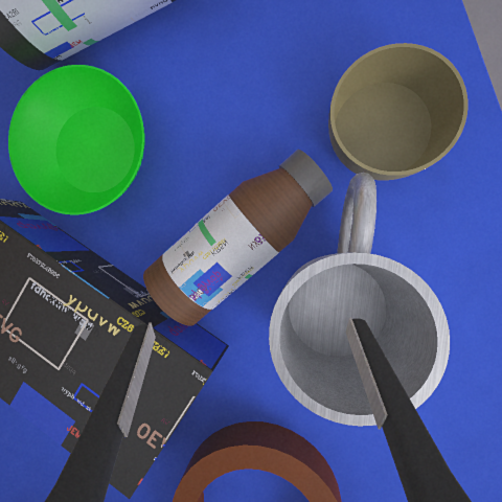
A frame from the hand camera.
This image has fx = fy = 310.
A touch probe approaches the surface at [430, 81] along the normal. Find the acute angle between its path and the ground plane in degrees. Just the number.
8
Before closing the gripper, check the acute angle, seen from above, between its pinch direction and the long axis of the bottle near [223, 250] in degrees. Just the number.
39
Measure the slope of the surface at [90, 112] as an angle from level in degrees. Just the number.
2
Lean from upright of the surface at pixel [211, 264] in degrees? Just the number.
79
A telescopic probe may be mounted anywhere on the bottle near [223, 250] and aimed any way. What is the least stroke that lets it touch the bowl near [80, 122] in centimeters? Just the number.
4.3
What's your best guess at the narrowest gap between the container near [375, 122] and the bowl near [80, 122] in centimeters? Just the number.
10.5
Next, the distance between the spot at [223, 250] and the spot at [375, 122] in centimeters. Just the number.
12.0
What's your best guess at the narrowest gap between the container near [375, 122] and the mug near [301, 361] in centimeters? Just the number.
0.5
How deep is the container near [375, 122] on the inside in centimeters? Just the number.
2.8
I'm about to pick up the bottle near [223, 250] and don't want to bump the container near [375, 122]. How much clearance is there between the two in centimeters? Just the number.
1.5
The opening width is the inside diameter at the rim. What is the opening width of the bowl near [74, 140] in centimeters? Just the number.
8.7
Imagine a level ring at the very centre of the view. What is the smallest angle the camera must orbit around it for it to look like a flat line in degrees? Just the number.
82
